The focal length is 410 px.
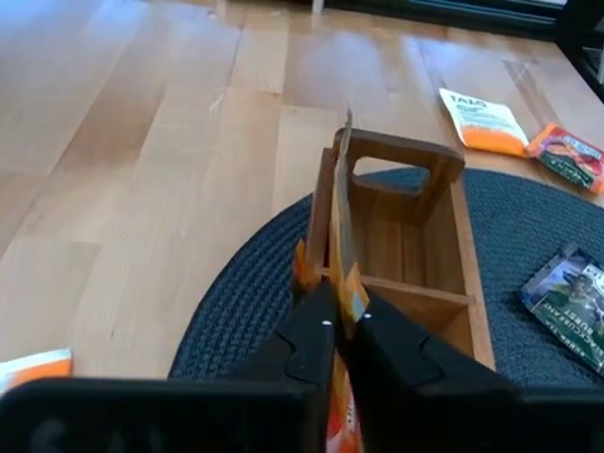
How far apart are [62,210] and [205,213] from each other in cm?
8.2

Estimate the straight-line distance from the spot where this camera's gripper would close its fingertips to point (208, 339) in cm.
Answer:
10.6

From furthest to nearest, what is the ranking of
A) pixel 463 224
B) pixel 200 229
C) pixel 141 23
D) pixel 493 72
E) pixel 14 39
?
1. pixel 493 72
2. pixel 141 23
3. pixel 14 39
4. pixel 200 229
5. pixel 463 224

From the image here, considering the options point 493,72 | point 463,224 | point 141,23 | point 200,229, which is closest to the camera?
point 463,224

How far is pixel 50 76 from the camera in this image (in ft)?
1.028

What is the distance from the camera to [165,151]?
0.278m

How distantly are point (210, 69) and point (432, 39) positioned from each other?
0.257 metres

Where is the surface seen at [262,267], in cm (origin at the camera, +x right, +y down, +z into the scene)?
(-2.2, 2.3, 22.7)

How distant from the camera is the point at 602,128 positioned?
0.387 meters

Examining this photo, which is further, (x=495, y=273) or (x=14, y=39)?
(x=14, y=39)

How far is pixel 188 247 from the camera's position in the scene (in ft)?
0.758

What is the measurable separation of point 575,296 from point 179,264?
23.1 cm

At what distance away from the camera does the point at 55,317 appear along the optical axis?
0.192 m

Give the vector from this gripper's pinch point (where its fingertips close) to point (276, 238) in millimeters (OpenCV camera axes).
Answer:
(-23, -13, 132)

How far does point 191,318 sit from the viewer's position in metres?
0.201

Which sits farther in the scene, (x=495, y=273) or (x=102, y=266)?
(x=495, y=273)

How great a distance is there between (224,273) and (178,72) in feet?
0.680

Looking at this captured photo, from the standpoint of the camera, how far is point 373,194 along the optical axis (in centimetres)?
23.8

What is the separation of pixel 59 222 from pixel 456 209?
0.218 metres

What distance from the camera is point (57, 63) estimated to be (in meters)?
0.325

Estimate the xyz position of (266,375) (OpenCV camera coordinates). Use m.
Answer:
(-0.005, 0.022, 0.059)

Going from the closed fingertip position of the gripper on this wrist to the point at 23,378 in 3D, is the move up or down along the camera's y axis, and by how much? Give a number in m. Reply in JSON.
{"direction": "down", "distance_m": 0.045}

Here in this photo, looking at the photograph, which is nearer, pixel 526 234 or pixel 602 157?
pixel 526 234

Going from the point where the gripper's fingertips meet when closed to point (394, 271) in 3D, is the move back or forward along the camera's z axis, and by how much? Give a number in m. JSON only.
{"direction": "forward", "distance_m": 0.122}

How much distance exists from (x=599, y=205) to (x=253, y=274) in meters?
0.270

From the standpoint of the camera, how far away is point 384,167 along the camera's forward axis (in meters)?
0.302

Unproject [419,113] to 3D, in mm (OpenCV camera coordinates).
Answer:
(102, -97, 355)
